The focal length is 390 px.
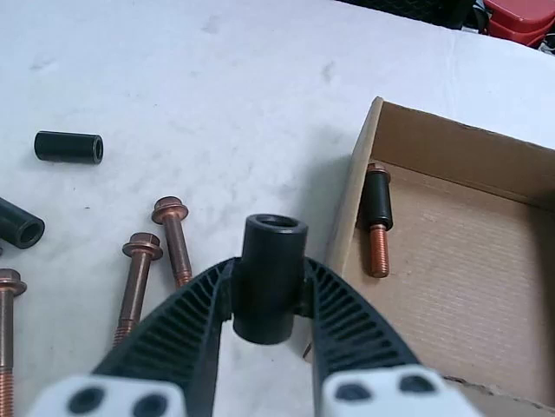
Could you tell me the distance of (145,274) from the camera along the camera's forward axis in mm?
206

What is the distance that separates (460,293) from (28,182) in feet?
0.880

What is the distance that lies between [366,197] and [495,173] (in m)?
0.089

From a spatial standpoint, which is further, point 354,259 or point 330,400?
point 354,259

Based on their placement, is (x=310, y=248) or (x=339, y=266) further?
(x=310, y=248)

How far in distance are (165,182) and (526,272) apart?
23.6 cm

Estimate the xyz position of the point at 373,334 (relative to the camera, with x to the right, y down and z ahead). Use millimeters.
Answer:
(21, 30, 94)

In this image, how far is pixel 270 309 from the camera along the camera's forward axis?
0.121 metres

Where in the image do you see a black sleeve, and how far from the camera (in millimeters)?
(272, 252), 118 millimeters

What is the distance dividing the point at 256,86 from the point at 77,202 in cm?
16.0

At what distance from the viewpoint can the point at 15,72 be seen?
0.948ft

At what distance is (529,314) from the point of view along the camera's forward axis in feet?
0.762

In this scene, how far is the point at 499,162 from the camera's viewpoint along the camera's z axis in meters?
0.250

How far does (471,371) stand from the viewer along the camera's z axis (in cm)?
20.8

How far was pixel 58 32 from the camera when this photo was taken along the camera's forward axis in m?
0.324

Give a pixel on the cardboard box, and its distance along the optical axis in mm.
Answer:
[451, 164], 260 mm

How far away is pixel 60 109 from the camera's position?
0.273 metres

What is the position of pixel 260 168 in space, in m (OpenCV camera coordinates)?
(-0.017, -0.028, 0.267)

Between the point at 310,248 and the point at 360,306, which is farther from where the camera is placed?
the point at 310,248
